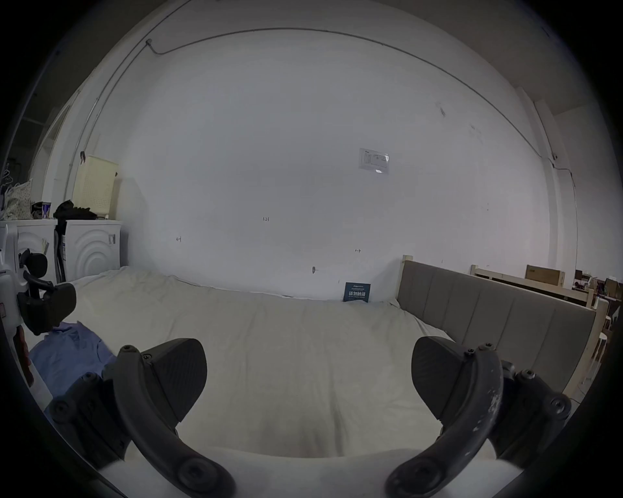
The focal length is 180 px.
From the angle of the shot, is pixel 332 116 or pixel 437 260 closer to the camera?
pixel 332 116

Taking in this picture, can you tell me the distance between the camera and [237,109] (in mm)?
1058

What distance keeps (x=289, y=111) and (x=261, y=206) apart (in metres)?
0.746

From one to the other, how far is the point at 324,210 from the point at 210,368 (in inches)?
40.36

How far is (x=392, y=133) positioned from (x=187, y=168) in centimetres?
156.0

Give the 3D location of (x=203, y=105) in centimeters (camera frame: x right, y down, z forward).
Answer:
(-88.1, -118.1, 102.8)

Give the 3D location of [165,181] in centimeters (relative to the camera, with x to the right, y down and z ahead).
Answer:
(-111.7, -52.0, 106.3)

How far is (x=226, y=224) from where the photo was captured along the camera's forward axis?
3.670ft

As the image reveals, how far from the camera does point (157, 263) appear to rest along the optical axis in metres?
1.093

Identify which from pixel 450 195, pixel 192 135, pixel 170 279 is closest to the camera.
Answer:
pixel 170 279

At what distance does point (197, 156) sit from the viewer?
3.507ft

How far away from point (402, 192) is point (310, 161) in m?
0.680

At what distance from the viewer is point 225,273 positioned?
113.3 cm

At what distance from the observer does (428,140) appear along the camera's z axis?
116.4 centimetres

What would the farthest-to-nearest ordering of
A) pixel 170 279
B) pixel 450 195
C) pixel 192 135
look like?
pixel 450 195, pixel 192 135, pixel 170 279

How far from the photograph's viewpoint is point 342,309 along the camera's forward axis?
962 mm

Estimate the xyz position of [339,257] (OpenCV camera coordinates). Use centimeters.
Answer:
(17.8, 5.2, 118.0)

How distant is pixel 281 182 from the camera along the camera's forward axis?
1126 mm

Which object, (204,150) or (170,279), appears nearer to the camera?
(170,279)

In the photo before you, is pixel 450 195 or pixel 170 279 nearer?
pixel 170 279

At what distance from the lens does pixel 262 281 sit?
3.784 ft

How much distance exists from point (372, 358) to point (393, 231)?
2.981 feet

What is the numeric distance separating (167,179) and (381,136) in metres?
1.658
